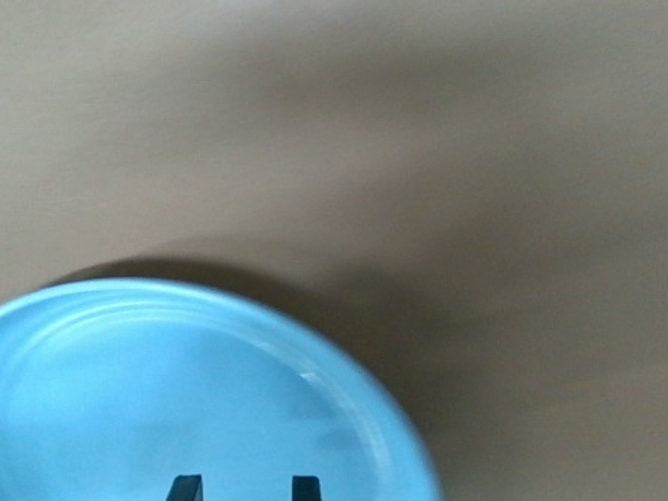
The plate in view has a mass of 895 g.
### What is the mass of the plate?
895 g

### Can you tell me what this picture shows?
A slightly blurry close view shows part of a light blue plate on a plain brownish surface, with two dark gripper tips at the bottom edge.

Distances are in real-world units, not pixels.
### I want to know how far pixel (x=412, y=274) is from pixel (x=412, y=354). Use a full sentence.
Pixel (x=412, y=354) lies at a distance from pixel (x=412, y=274) of about 3.0 cm.

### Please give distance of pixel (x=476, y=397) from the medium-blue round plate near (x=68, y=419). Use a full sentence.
Measured in 3D, the distance from pixel (x=476, y=397) to the medium-blue round plate near (x=68, y=419) is 15.3 cm.

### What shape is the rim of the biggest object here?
Round and curved

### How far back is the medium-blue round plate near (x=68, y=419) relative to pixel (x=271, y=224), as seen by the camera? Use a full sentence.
The additional distance from the camera to the medium-blue round plate near (x=68, y=419), beyond pixel (x=271, y=224), is 2.8 cm.

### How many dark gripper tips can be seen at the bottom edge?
There are two dark gripper tips.

